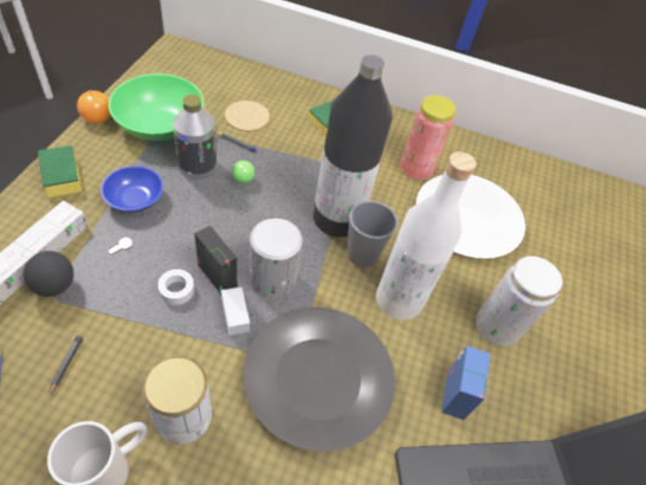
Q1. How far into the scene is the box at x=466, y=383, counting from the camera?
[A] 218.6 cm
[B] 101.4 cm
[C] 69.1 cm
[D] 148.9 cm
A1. [C]

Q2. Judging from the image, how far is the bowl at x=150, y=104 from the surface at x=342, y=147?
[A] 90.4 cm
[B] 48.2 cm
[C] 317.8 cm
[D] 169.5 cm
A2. [B]

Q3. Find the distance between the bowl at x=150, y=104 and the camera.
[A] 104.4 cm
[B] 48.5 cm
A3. [A]

